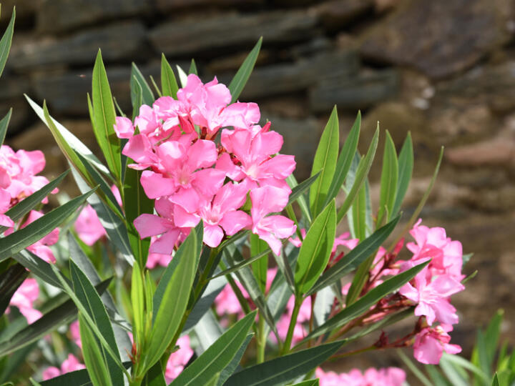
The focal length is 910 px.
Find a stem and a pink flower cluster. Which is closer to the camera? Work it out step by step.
Stem: pixel (292, 326), depth ~ 73.1 cm
Pink flower cluster: pixel (207, 167), depth ~ 64.4 cm
Depths: 64.4 < 73.1
Answer: pink flower cluster
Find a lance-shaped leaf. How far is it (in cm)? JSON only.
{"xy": [3, 246], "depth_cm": 64.9}
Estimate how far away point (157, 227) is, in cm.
63.9
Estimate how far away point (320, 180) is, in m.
0.744
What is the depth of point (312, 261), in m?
0.699
